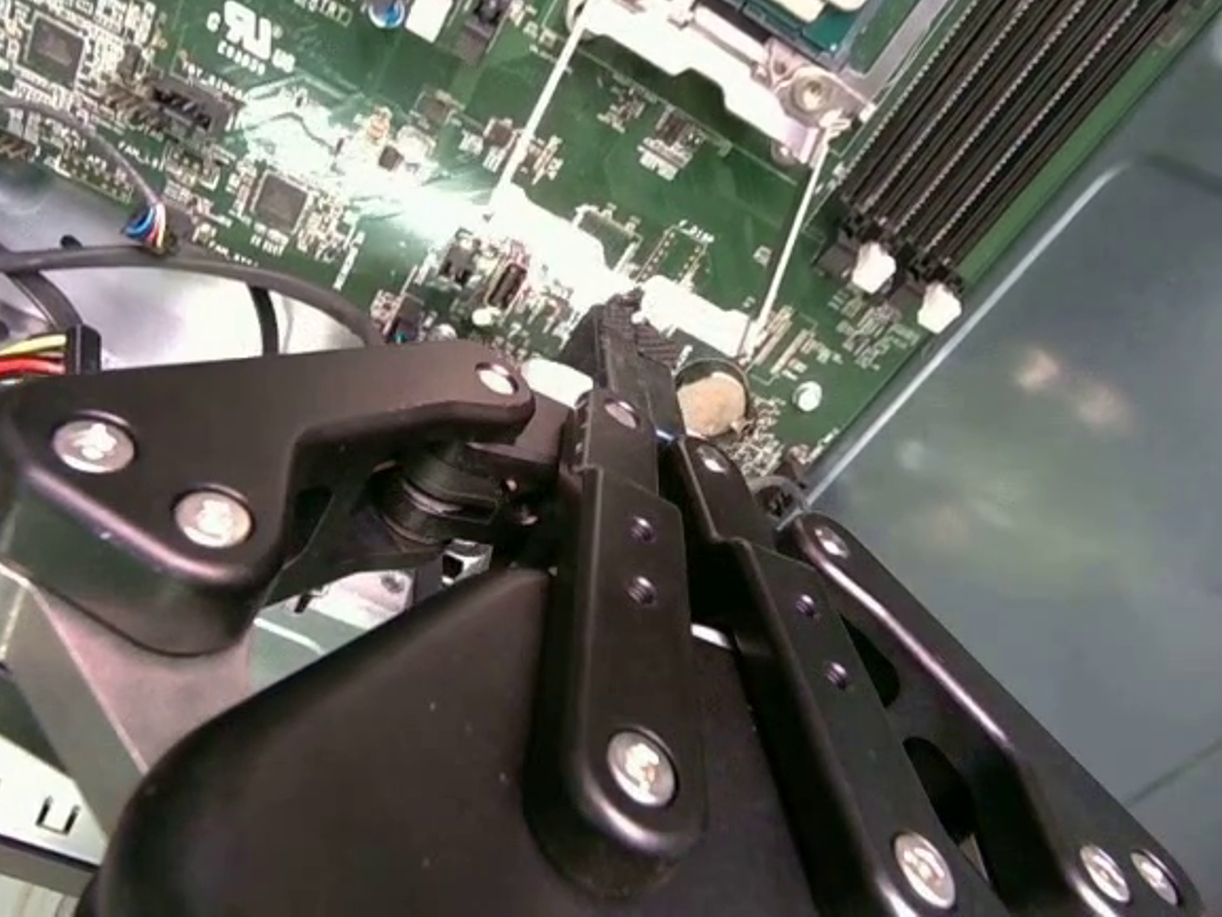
The chip near 56,49 has a depth from the camera of 19 cm.
Measured from the camera, the green motherboard near 348,149 is 20 cm away.
